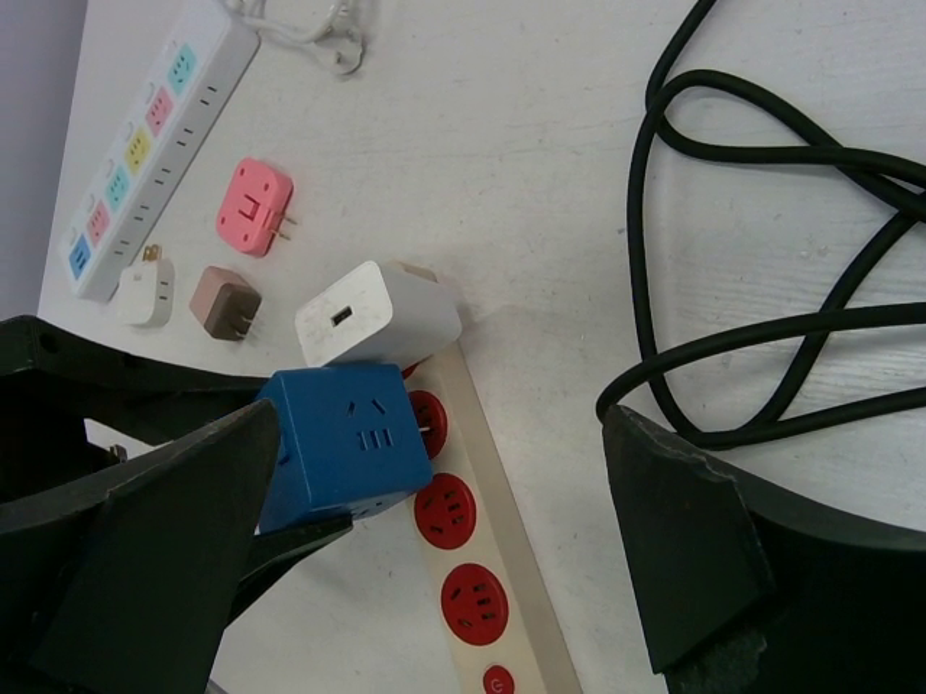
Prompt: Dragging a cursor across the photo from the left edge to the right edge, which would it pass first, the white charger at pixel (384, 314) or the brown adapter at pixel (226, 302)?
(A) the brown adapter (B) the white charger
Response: (A)

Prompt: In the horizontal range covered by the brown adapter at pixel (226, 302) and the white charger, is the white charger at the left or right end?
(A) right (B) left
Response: (A)

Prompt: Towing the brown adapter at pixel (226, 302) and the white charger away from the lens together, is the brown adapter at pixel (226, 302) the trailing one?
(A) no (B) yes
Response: (A)

